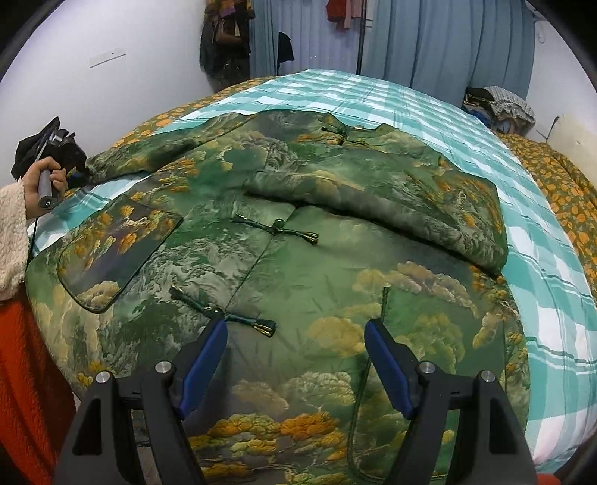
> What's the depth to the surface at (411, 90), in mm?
roughly 1058 mm
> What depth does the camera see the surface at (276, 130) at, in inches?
roughly 15.0 in
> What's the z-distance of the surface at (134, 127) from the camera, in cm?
roughly 132.6 cm
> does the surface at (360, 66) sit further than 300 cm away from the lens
nope
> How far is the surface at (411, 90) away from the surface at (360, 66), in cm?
roughly 108.5 cm
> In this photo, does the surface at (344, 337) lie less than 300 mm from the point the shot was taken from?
yep
